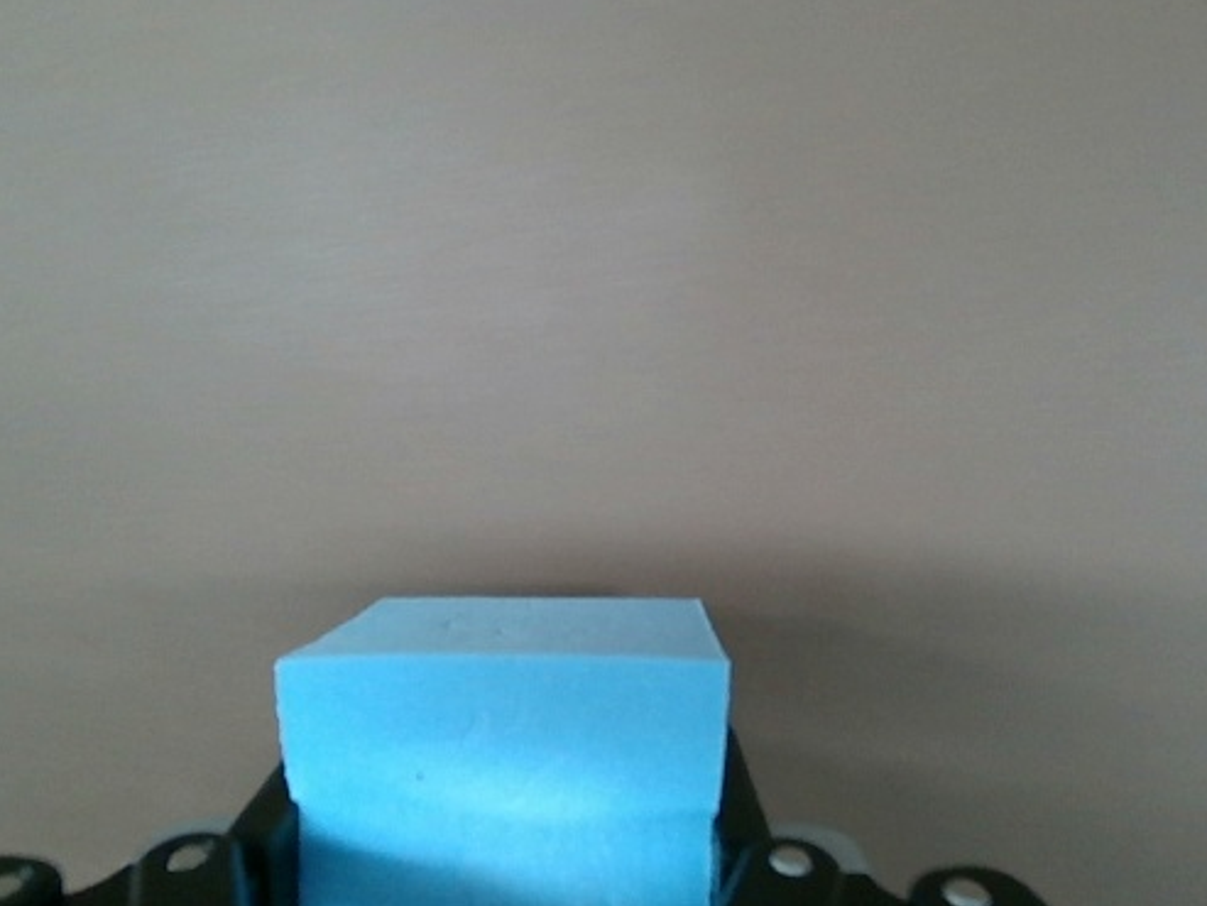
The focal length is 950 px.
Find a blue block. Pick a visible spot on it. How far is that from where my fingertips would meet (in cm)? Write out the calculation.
Where the fingertips would meet: at (526, 770), depth ≈ 16.4 cm
Blue block: at (503, 762), depth ≈ 12.6 cm
Forward = object depth - fingertip depth = 12.6 - 16.4 = -3.8 cm
Right of the fingertips ≈ -0.1 cm
Down from the fingertips ≈ -1.5 cm
Straight-line distance = sqrt(forward^2 + right^2 + down^2) = sqrt((-3.8)^2 + (-0.1)^2 + (-1.5)^2) = 4.1 cm
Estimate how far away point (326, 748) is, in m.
0.124
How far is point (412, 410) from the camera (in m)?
0.198
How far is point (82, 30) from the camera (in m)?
0.199
